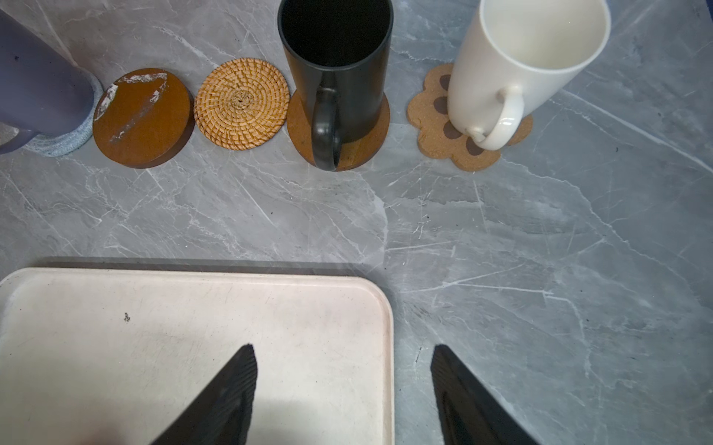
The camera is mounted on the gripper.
[request] Should an alarm that triggers when the cream-white cup is right of the gripper in the camera view stay silent?
[reply] no
[request] In the picture, is moving to the cream-white cup from the centre a move away from or towards the left edge?
[reply] away from
[request] With sorted(objs, key=lambda o: o.x), would the plain brown coaster at 142,128 appear after or before a detection at the image's centre column?
[reply] before
[request] Which side edge of the image, right or left, would the tan rattan coaster at 243,93 reach first if pushed sideways along the shortest route out?
[reply] left
